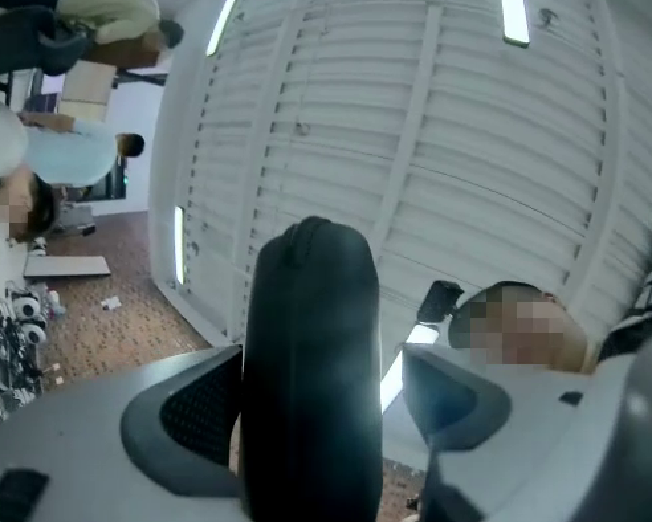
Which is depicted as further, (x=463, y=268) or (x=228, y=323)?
(x=228, y=323)

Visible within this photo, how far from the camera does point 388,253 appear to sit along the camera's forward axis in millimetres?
1768

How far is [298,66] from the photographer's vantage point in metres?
1.64

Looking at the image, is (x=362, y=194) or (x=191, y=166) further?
(x=191, y=166)

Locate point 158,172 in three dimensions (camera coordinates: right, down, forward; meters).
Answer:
(-2.867, -1.466, 2.628)

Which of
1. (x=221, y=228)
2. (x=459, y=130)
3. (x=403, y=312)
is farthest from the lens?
(x=221, y=228)

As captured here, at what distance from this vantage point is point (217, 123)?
2295mm

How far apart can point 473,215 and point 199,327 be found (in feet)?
12.65

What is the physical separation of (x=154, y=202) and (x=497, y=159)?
466.2 centimetres

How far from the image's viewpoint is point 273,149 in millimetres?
2005

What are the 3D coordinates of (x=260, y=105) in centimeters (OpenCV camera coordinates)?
(-70.8, -166.6, 173.8)

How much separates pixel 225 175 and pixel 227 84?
1.41 metres

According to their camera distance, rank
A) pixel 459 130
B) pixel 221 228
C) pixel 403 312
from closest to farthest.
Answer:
pixel 459 130 < pixel 403 312 < pixel 221 228

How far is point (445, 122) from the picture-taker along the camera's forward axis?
1284mm

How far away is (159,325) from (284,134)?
3339 millimetres

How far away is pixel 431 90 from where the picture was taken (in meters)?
1.25

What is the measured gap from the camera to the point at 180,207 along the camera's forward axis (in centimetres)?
231.2

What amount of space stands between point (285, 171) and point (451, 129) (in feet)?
5.37

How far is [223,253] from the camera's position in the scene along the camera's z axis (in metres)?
2.73

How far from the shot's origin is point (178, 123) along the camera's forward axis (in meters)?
2.40

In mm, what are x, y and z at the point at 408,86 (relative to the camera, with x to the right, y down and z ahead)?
(725, -1502, 1305)

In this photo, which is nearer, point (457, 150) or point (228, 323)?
point (457, 150)

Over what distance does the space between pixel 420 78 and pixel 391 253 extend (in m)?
1.55
